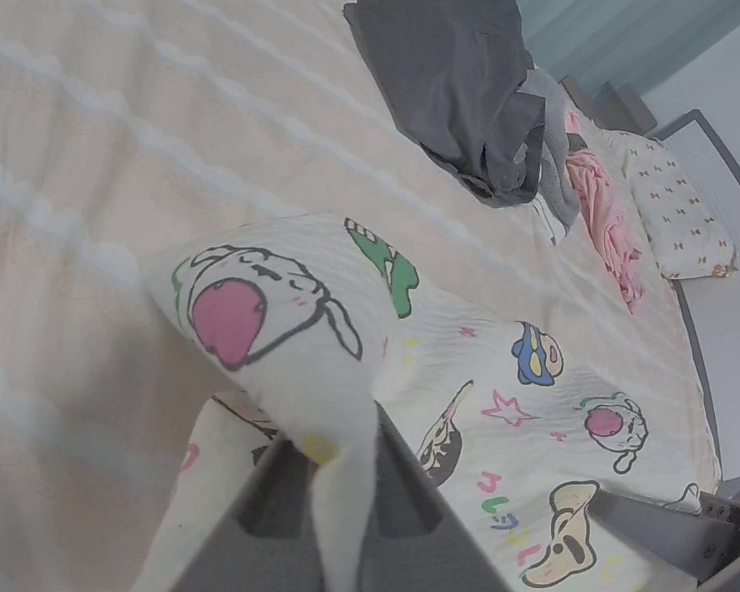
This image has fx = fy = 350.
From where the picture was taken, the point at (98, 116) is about 15 centimetres away.
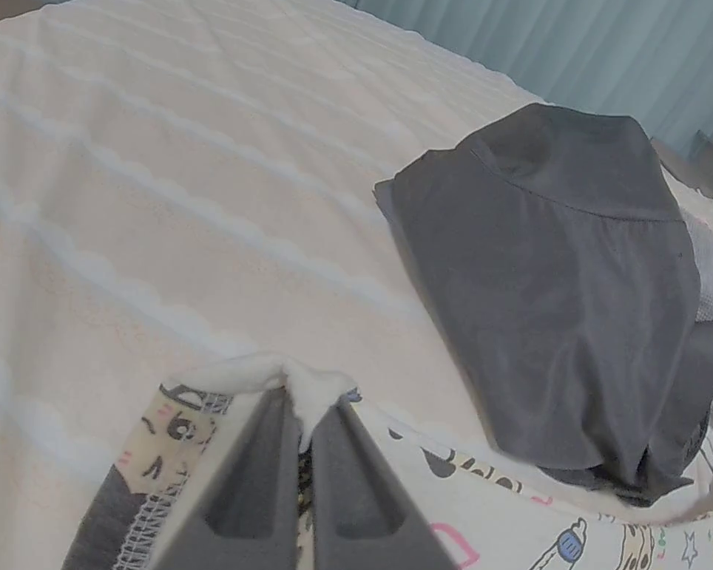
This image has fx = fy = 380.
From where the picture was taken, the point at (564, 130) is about 26 centimetres away.
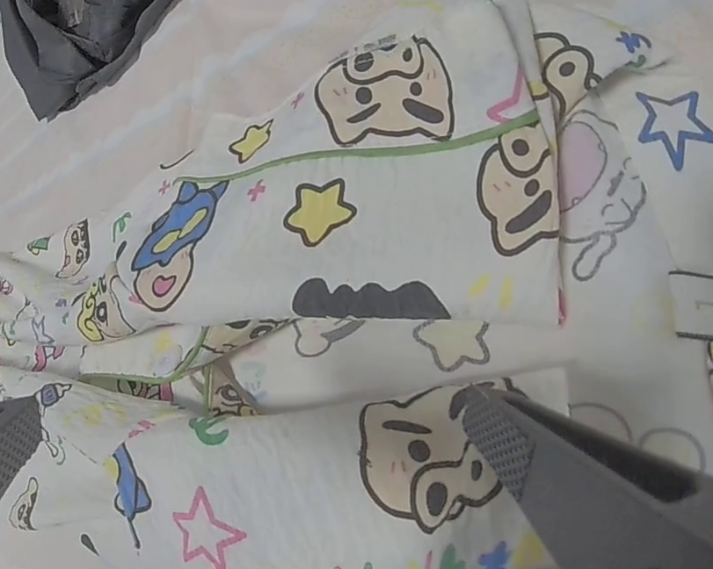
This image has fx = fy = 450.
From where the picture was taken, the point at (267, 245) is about 15 centimetres away.
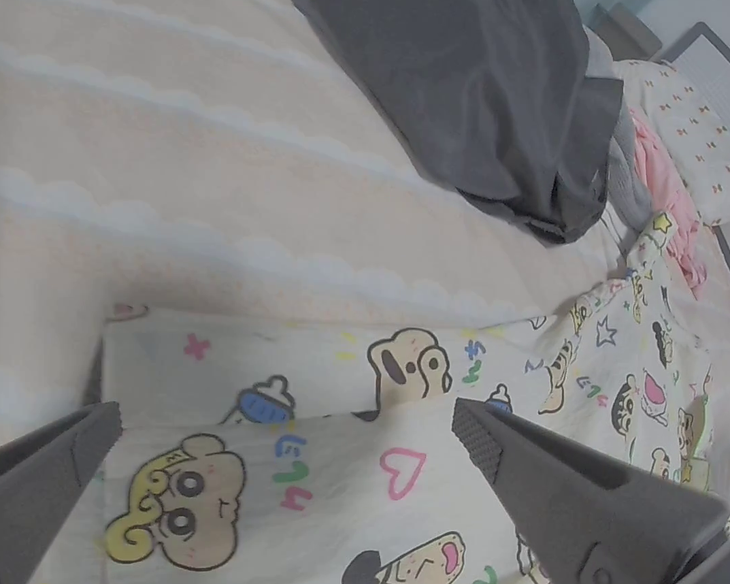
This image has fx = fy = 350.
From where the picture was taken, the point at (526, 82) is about 19 centimetres away.
